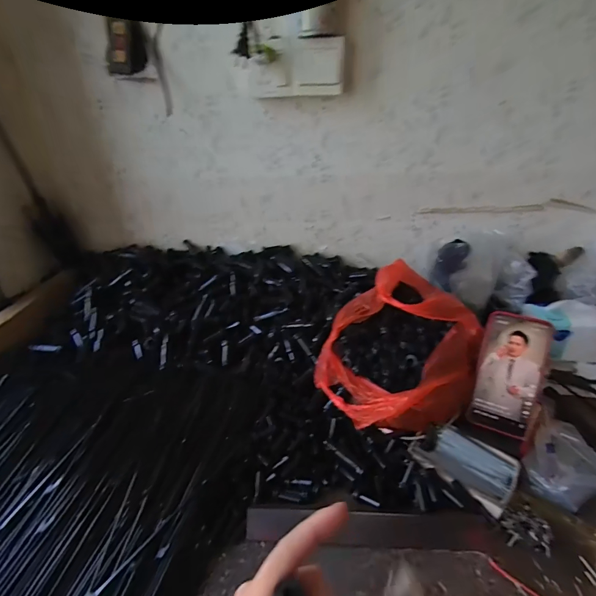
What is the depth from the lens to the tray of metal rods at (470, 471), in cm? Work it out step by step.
Edge pixels: (412, 443), (503, 510)
Real size across the view ≈ 15.5 cm
Size in pixels = √((503 − 412)² + (510 − 443)²) = 113 px
Focal length ≈ 360 px
Depth = focal length × real size ÷ size in pixels = 360 × 15.5 ÷ 113 = 49.4 cm
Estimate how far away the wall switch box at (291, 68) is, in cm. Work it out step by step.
Edge pixels: (248, 69), (345, 65)
Real size across the view ≈ 17.0 cm
Size in pixels = √((345 − 248)² + (69 − 65)²) = 97 px
Depth = focal length × real size ÷ size in pixels = 360 × 17.0 ÷ 97 = 63.1 cm
